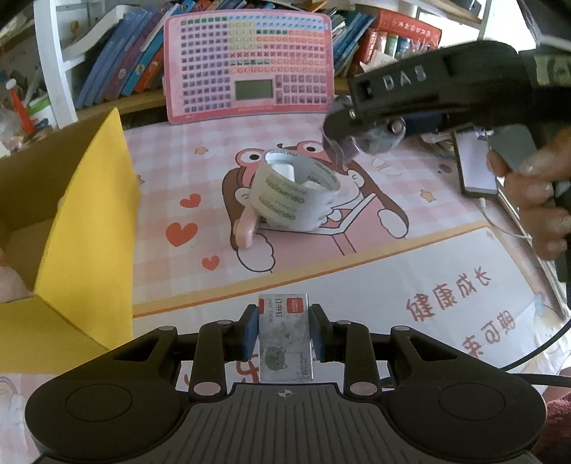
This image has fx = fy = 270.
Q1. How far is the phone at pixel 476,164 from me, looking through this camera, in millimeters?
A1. Looks like 339 mm.

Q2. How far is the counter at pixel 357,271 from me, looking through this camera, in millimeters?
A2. Looks like 246 mm.

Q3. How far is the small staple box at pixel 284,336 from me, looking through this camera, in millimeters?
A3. Looks like 129 mm.

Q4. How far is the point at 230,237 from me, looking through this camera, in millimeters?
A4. Looks like 261 mm.

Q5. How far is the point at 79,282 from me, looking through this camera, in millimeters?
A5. Looks like 119 mm.

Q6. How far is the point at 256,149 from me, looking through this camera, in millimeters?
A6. Looks like 368 mm.

